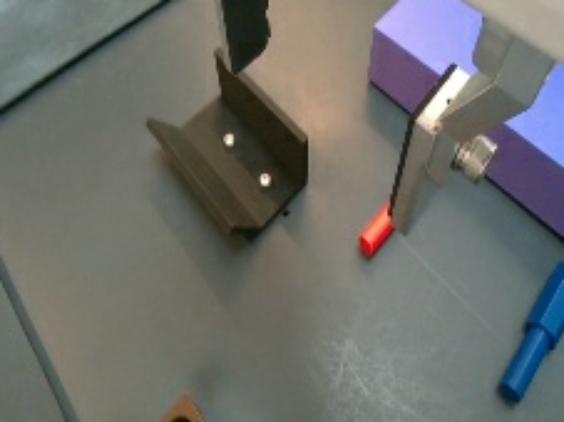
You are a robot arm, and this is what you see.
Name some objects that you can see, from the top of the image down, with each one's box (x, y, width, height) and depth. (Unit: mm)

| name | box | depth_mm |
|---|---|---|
| black metal bracket | [147, 50, 161, 186] | 363 |
| red cylinder | [358, 204, 37, 54] | 319 |

